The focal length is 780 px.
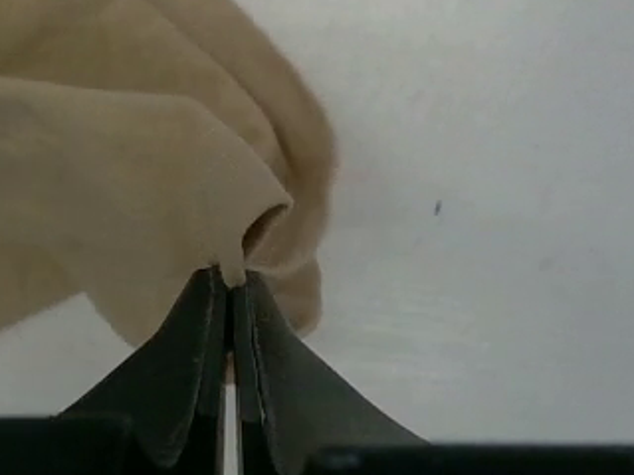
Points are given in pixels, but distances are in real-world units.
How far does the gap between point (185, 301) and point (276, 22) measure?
154 mm

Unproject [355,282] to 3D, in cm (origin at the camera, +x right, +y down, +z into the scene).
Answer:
(1.3, 1.5, 27.3)

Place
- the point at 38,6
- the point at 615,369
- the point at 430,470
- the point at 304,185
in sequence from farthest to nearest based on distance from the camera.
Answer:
the point at 615,369, the point at 304,185, the point at 38,6, the point at 430,470

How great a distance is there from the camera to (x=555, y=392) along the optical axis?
288 millimetres

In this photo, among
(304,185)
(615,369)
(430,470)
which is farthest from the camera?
(615,369)

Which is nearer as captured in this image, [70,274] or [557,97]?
[70,274]

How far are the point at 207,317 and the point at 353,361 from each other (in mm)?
168

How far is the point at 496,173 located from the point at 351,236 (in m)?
0.054

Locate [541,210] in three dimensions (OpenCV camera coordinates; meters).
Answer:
(0.076, -0.009, 0.276)

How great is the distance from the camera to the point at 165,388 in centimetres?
8.8

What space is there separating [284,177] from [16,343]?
10.8cm

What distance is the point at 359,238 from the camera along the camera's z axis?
27.0 centimetres

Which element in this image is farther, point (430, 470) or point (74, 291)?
point (74, 291)

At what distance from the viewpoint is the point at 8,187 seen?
0.710 ft

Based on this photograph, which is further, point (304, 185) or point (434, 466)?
point (304, 185)

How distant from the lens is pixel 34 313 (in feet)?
0.848

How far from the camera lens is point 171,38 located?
9.51 inches

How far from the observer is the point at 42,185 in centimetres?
21.4

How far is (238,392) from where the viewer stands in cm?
9.0

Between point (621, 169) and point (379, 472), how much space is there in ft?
0.869

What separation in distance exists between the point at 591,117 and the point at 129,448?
259mm

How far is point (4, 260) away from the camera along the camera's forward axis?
241 mm

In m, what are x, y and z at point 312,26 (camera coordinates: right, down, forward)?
(-0.002, -0.070, 0.256)
